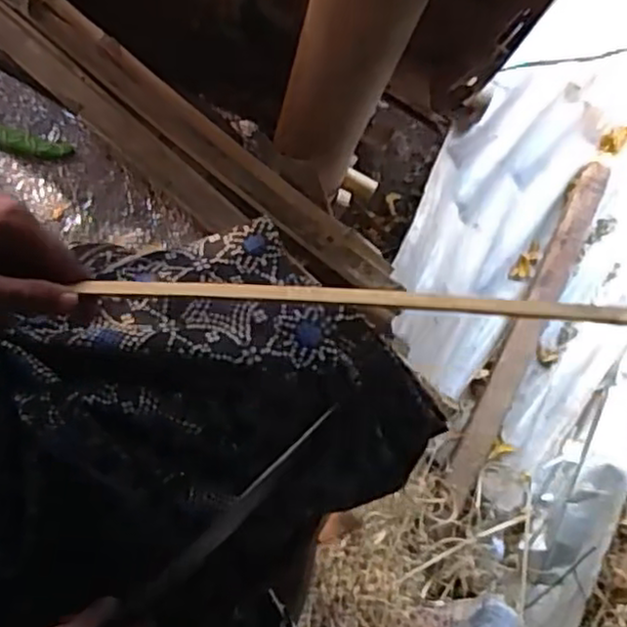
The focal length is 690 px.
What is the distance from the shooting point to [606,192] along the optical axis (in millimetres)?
1486

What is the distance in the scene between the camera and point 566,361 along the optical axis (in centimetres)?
140.5

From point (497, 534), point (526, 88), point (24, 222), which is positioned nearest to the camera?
point (24, 222)

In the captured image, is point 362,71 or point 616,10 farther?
point 616,10

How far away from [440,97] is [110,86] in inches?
12.66

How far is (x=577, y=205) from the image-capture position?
1.481 meters

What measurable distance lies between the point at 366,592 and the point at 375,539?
0.284 ft

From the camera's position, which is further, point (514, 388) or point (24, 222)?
point (514, 388)

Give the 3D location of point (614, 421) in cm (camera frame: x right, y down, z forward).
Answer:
(51.4, 19.2, 128.9)

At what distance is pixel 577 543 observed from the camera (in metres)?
1.179

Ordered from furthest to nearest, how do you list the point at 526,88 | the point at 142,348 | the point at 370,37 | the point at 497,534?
the point at 526,88, the point at 497,534, the point at 370,37, the point at 142,348

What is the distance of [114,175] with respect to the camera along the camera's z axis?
675 mm

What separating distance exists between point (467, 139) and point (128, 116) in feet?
2.719

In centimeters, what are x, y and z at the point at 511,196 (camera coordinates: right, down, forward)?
(37.6, -22.5, 144.1)

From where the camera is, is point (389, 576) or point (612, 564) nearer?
point (389, 576)

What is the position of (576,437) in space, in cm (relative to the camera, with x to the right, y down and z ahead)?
(46.1, 22.5, 131.2)

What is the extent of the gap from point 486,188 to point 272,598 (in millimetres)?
953

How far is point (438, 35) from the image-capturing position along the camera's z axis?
1.937 feet

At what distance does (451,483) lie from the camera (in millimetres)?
1218

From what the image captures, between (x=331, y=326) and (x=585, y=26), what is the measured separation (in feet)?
4.316

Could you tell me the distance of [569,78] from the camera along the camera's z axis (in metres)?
1.473

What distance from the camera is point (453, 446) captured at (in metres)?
1.255

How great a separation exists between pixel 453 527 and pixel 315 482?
0.779 metres
